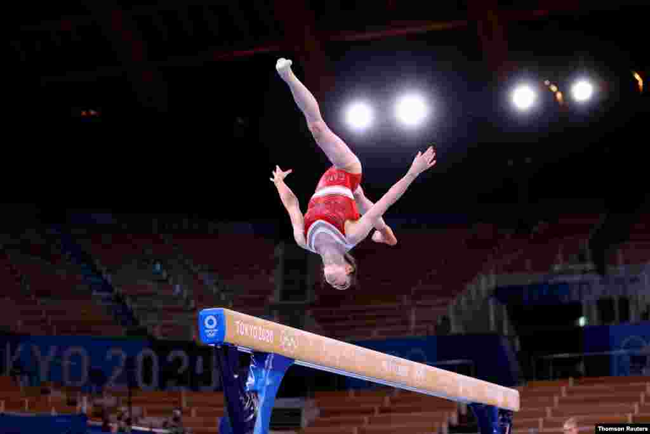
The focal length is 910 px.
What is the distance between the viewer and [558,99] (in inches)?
779

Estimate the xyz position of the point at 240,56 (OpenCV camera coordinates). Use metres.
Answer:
(-1.78, -3.36, 19.17)

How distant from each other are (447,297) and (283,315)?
11.7ft

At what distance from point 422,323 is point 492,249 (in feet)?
12.3

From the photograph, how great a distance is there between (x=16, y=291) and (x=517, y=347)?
9889 millimetres

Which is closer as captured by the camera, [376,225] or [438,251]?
[376,225]

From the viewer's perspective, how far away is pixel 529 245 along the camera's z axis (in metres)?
20.9

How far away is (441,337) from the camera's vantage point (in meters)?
17.0

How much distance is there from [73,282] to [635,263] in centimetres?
1159

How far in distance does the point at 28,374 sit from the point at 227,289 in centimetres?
550

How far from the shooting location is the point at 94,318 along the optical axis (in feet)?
60.0

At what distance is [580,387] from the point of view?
1534 centimetres

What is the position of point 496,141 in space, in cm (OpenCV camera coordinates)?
(381, -167, 2025)

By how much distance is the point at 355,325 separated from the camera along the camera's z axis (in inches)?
756

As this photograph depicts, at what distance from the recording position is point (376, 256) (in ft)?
73.3

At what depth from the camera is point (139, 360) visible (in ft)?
56.0

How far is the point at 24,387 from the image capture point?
1568 centimetres

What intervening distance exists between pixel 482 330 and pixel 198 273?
7.05 metres

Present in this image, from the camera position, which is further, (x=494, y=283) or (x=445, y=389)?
(x=494, y=283)

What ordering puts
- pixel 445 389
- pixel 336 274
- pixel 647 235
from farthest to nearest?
1. pixel 647 235
2. pixel 445 389
3. pixel 336 274

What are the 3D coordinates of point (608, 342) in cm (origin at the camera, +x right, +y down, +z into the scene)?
(516, 229, 1662)

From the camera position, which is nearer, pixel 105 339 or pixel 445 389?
pixel 445 389

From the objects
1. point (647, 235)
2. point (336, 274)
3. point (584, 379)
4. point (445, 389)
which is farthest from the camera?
point (647, 235)
